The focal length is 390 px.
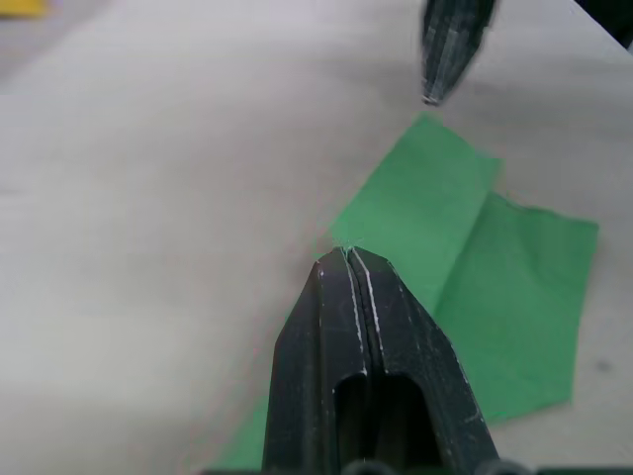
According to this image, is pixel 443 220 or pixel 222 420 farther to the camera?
pixel 443 220

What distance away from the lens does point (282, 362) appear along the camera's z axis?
61 millimetres

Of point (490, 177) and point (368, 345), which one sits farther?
point (490, 177)

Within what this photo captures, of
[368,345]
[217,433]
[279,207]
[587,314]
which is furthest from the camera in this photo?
[279,207]

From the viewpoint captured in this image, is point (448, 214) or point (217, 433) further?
point (448, 214)

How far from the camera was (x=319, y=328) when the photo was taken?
0.064 meters

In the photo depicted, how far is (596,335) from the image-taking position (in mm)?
115

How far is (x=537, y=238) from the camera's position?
13.6 cm

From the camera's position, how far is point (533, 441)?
0.315 ft

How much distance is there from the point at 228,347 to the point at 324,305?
5.5cm

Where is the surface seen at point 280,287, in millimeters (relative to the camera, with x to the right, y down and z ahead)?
(-12, 16, 124)

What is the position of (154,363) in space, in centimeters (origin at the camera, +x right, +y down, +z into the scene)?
(-4.5, 3.5, 10.8)

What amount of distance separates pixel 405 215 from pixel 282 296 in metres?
0.048

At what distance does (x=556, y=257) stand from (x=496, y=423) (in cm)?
6.4

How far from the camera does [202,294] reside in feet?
0.405

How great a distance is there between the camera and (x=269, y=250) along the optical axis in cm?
13.5

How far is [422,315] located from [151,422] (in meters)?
0.075

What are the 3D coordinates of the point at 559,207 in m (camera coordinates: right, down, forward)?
(0.095, -0.012, 0.151)

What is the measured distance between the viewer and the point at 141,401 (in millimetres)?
101

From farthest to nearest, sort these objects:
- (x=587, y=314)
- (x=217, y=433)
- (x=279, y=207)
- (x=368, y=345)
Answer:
(x=279, y=207) > (x=587, y=314) > (x=217, y=433) > (x=368, y=345)

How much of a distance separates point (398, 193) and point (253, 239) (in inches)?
2.10

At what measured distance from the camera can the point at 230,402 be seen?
0.332 feet
